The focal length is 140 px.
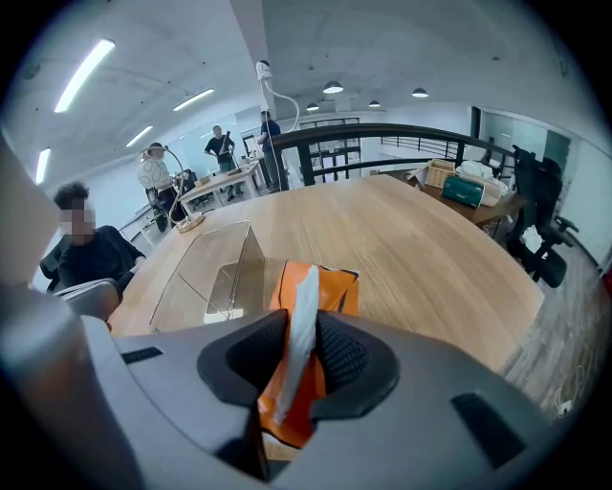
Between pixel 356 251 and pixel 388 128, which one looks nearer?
pixel 356 251

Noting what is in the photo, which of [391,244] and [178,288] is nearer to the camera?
[178,288]

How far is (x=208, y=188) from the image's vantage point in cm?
145.1

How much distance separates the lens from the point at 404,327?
160mm

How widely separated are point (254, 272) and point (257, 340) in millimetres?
185

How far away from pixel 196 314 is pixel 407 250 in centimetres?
43.3

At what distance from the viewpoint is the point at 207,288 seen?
267 millimetres

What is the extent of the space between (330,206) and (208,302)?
432 millimetres

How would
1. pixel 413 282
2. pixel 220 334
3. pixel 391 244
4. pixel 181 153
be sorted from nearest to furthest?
pixel 220 334
pixel 413 282
pixel 391 244
pixel 181 153

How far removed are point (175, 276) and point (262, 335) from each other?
218mm

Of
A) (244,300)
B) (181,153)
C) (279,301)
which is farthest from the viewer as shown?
(181,153)

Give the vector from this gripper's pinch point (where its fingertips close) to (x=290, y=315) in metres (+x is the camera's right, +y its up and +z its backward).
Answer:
(-0.003, -0.006, 0.000)

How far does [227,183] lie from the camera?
145.7 cm

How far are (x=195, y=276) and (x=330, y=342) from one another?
275mm

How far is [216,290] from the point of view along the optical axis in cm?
27.5

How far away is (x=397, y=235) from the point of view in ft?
1.002

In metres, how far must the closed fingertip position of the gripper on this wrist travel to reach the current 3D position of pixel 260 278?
0.185

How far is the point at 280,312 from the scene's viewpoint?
0.337 ft

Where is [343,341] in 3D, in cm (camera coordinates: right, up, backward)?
(2.3, -5.8, -7.3)

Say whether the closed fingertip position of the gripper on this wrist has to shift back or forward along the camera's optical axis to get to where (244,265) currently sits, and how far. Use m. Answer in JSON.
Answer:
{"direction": "forward", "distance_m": 0.103}

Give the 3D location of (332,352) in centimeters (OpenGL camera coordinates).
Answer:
(1.9, -7.4, -8.1)

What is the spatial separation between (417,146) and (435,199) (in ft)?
22.789

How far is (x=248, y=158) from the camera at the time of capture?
2.791 meters

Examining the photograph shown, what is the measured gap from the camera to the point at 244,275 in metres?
0.200

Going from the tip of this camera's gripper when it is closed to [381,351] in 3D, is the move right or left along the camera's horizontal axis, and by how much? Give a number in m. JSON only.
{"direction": "right", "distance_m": 0.043}

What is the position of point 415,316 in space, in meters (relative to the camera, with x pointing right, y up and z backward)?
(0.165, -0.111, -0.167)
